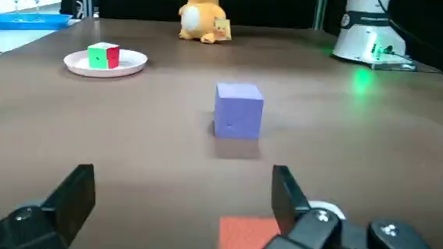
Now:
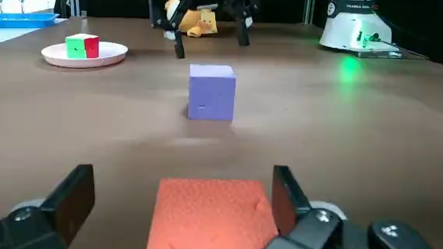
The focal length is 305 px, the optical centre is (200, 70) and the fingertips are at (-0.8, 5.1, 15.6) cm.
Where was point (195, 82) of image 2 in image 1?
[223, 103]
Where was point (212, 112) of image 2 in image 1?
[239, 131]
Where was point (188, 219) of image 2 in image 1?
out of view
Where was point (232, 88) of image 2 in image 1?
[259, 110]
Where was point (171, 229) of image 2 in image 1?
out of view
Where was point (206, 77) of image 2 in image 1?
[234, 98]
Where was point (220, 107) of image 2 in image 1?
[247, 127]
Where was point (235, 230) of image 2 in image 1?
out of view
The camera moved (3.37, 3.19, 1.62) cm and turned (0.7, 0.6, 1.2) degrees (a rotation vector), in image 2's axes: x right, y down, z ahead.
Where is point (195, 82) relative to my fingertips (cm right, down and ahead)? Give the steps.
Same point in image 1: (223, 103)
Lens distortion: small
With the camera's turn undone = (223, 103) rotated by (-0.7, -0.6, -1.2) degrees = (221, 106)
Disparity in x = 221 - 195 = 26 px
Pixels from centre = 221 - 200 = 21 px
Depth = (focal length * move right - pixels from centre * move ahead) / disparity = (305 * 3.37 - 21 * 1.62) / 26 = (1027.85 - 34.02) / 26 = 993.83 / 26 = 38.2 cm
Right of the camera = (x - centre x) * depth / focal length = (195 - 200) * 38.2 / 305 = -0.6 cm
Down from the camera = (y - centre y) * depth / focal length = (82 - 70) * 38.2 / 305 = 1.5 cm
From the fingertips = (right, down, depth) - fingertips = (-0.6, 1.5, 38.2) - (-0.8, 5.1, 15.6) = (0.2, -3.6, 22.6) cm
Would the fingertips close on that exact spot? no
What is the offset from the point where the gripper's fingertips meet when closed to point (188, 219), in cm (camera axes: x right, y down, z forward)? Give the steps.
Same point in image 1: out of view, so can't triangulate
Depth: about 14.9 cm
Right of the camera = (x - centre x) * depth / focal length = (188 - 200) * 14.9 / 305 = -0.6 cm
Down from the camera = (y - centre y) * depth / focal length = (219 - 70) * 14.9 / 305 = 7.3 cm
From the fingertips = (right, down, depth) - fingertips = (-0.6, 7.3, 14.9) - (-0.8, 5.1, 15.6) = (0.2, 2.2, -0.7) cm
Would the fingertips close on that exact spot? no
